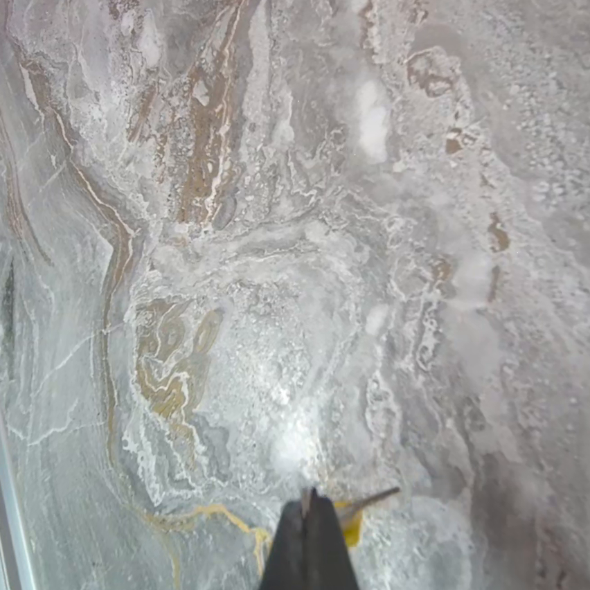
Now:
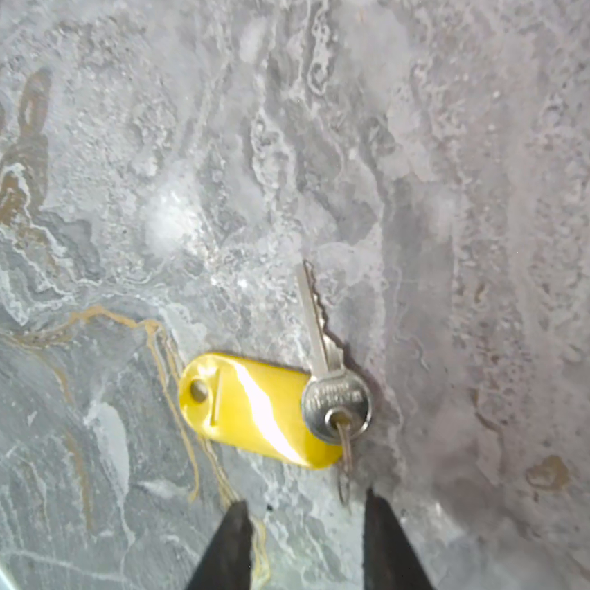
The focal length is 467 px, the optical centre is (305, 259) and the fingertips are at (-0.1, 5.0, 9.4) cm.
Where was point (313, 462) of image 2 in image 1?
out of view
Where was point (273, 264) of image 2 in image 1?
[373, 503]
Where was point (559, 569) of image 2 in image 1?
out of view
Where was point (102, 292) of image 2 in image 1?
[226, 493]
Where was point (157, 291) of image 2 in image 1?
[271, 504]
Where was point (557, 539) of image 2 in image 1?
out of view
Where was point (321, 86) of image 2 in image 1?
[427, 363]
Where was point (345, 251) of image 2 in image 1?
[437, 508]
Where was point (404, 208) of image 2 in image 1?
[491, 481]
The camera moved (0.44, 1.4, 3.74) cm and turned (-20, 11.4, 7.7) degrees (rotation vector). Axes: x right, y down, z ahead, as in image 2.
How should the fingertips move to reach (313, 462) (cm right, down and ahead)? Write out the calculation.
Same point in image 1: out of view, so can't triangulate
Depth: about 11.8 cm
Right of the camera: about 0.2 cm
Down from the camera: about 4.8 cm
From the fingertips = (right, down, depth) - fingertips = (0.2, 4.8, 11.8) - (-0.1, 5.0, 9.4) = (0.3, -0.2, 2.4) cm
Is that point where the fingertips would close? no
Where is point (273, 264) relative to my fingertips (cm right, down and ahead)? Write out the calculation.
Same point in image 1: (373, 503)
Lens distortion: small, but non-square pixels can throw off triangulation
Depth: about 12.1 cm
Right of the camera = (x - centre x) * depth / focal length = (273 - 305) * 12.1 / 467 = -0.8 cm
Down from the camera = (y - centre y) * depth / focal length = (264 - 259) * 12.1 / 467 = 0.1 cm
From the fingertips = (right, down, depth) - fingertips = (-0.8, 0.1, 12.1) - (-0.1, 5.0, 9.4) = (-0.7, -4.9, 2.7) cm
Is that point where the fingertips would close? no
